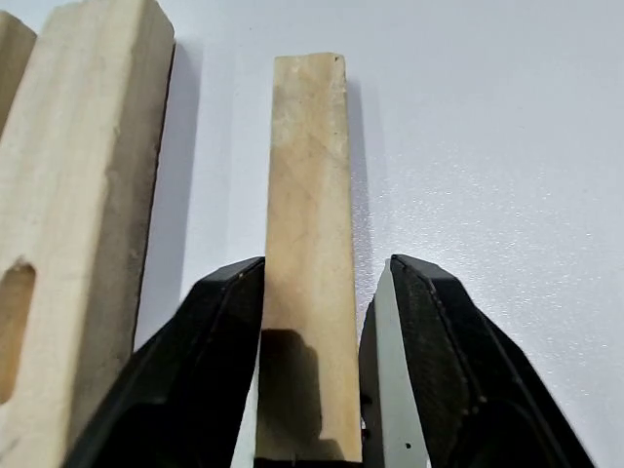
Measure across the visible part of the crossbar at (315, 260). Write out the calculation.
True span ≈ 2.8 cm
Endpoints: (265, 260), (353, 260)
Apparent span = 353 - 265 = 88 px
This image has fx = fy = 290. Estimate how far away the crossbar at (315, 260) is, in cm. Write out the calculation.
Depth = focal length · true span / apparent span = 290 · 2.8 / 88 = 9.2 cm
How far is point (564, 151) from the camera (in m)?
0.117
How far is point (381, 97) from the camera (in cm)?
12.8
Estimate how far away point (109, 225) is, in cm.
10.2
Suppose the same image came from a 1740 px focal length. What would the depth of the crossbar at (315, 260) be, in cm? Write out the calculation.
Depth = focal length · true span / apparent span = 1740 · 2.8 / 88 = 55.4 cm
